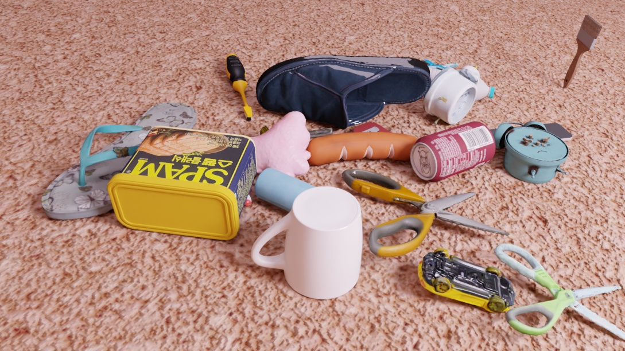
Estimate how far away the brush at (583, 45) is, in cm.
96.1
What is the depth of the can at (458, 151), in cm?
72.3
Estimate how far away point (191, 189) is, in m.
0.564
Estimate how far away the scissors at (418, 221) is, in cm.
62.6
